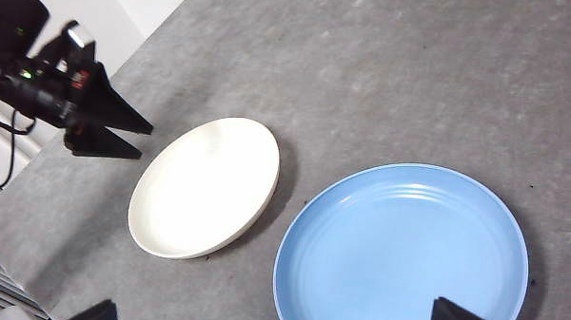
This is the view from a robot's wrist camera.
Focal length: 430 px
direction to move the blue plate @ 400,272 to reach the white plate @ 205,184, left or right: left
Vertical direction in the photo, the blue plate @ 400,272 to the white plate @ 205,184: up.
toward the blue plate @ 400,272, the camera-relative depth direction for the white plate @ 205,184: closer
